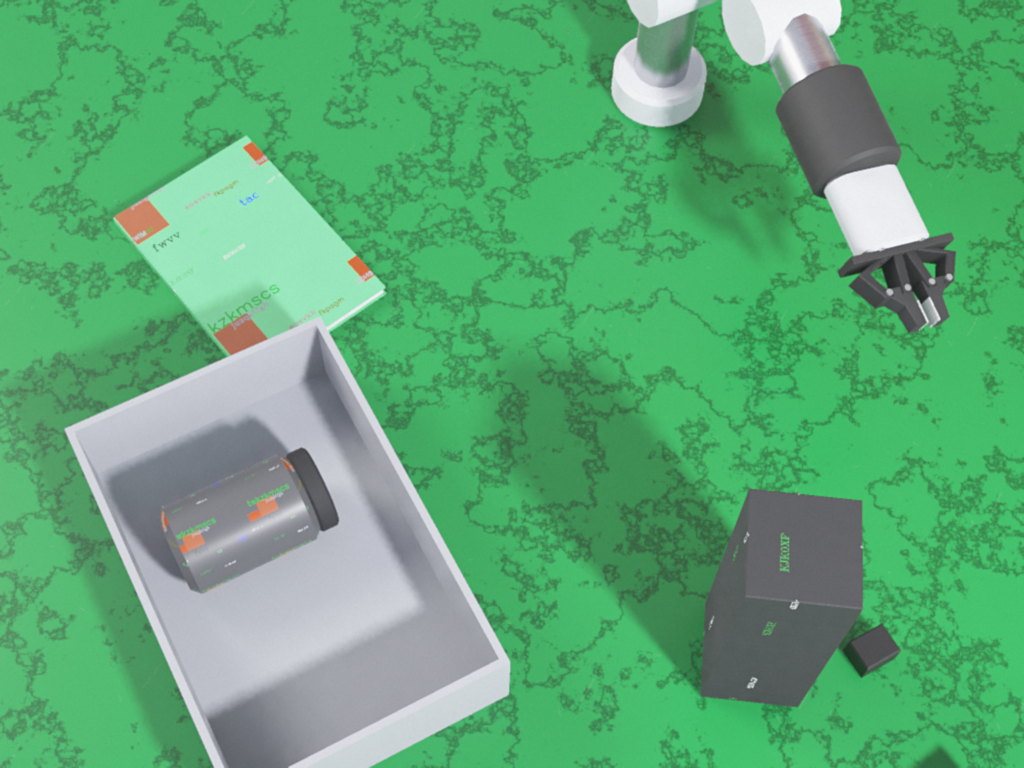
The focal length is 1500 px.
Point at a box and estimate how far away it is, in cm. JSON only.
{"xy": [782, 596], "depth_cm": 88.1}
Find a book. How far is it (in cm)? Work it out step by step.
Position in the image: (247, 251)
Endpoints: (186, 308), (309, 205)
Apparent span = √((309 - 186)² + (308 - 205)²) = 160 px
Real span ≈ 13.5 cm
Depth = focal length × real span / apparent span = 1500 × 13.5 / 160 = 126.6 cm
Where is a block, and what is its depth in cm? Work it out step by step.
Position in the image: (871, 650)
Endpoints: (850, 662), (892, 638)
Apparent span = √((892 - 850)² + (662 - 638)²) = 48 px
Real span ≈ 3.4 cm
Depth = focal length × real span / apparent span = 1500 × 3.4 / 48 = 106.2 cm
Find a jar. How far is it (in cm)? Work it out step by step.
Position in the image: (248, 519)
Endpoints: (173, 554), (325, 484)
Apparent span = √((325 - 173)² + (554 - 484)²) = 167 px
Real span ≈ 11.5 cm
Depth = focal length × real span / apparent span = 1500 × 11.5 / 167 = 103.3 cm
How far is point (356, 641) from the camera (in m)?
1.076
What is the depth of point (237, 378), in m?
1.122
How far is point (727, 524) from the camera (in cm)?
112.6
